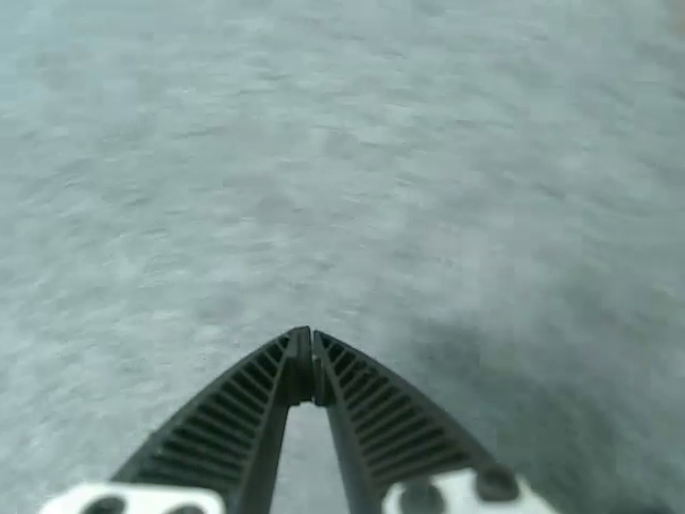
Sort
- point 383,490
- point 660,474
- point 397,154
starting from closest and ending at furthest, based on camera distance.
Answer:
point 383,490 → point 660,474 → point 397,154

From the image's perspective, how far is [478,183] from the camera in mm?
224

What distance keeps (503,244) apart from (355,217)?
0.218 ft

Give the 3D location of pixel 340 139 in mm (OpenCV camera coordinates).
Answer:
(0, -58, 238)

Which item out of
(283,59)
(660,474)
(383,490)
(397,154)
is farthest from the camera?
(283,59)

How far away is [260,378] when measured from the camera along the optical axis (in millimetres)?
111

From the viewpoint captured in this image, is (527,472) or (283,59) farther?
(283,59)

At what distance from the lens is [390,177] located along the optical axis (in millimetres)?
228

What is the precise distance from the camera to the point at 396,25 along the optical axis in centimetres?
26.3

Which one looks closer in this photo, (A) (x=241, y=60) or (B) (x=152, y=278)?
(B) (x=152, y=278)

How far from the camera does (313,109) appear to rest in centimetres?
24.5

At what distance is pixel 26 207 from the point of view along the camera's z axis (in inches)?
9.30

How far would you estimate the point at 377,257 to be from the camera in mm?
214

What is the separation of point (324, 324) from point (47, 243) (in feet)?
0.452

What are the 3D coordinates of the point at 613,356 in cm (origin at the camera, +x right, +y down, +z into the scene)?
(10.9, 3.9, 19.3)

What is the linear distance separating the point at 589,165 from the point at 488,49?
8.1 cm

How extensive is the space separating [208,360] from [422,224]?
0.110 metres

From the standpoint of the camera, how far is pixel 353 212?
223mm

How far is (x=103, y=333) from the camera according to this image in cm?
21.0

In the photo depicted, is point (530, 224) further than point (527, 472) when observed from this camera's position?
Yes

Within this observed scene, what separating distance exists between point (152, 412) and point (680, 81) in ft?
0.952

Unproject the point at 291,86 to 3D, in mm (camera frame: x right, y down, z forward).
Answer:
(-26, -89, 252)

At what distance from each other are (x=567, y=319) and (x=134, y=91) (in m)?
0.240
